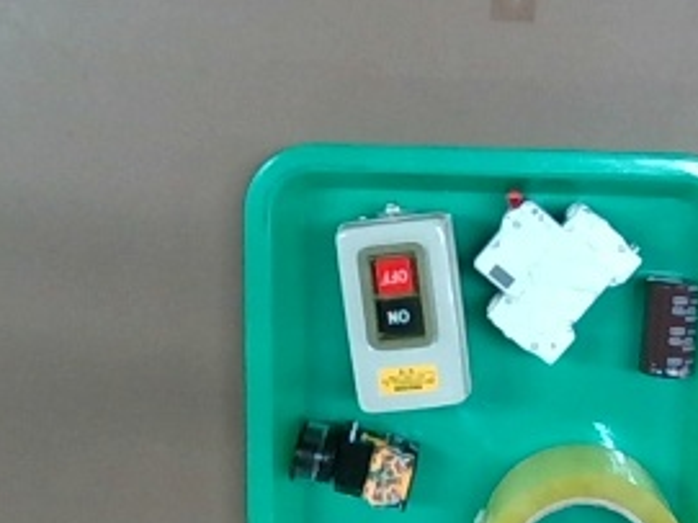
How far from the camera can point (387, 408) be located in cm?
51.3

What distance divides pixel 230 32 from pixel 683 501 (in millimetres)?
358

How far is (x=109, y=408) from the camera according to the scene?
0.588m

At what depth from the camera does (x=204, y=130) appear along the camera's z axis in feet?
1.832

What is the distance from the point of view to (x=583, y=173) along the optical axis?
513 millimetres

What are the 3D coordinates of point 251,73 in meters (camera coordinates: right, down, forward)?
(-0.051, -0.101, 0.551)

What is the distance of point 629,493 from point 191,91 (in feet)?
1.038

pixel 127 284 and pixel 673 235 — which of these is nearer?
pixel 673 235

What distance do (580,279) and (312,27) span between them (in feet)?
0.641

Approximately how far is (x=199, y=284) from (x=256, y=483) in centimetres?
11.4

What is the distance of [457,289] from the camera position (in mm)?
507

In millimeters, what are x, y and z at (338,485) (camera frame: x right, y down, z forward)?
(-5, 122, 546)

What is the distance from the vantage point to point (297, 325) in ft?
1.833

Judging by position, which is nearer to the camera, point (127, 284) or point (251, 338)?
point (251, 338)

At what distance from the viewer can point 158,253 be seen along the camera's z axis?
1.875ft

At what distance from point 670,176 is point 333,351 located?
0.207 m

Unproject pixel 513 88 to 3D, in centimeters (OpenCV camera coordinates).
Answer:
(8.9, -9.2, 53.1)

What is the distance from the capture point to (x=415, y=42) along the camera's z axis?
0.535 metres

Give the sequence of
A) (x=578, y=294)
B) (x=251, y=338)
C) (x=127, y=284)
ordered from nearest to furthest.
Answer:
1. (x=578, y=294)
2. (x=251, y=338)
3. (x=127, y=284)

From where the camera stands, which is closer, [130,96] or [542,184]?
[542,184]

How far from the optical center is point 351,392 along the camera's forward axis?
56.2 cm

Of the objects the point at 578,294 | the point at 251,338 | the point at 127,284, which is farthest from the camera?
the point at 127,284

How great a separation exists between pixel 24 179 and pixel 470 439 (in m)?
0.286
